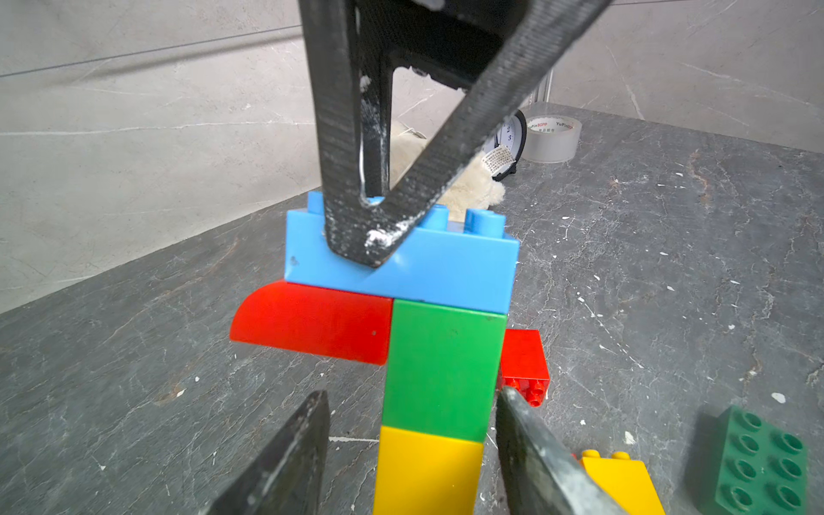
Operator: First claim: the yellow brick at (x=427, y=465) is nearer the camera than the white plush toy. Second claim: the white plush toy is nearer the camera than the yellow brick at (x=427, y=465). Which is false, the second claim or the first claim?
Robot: the second claim
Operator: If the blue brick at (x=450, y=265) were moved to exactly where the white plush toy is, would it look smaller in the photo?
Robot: yes
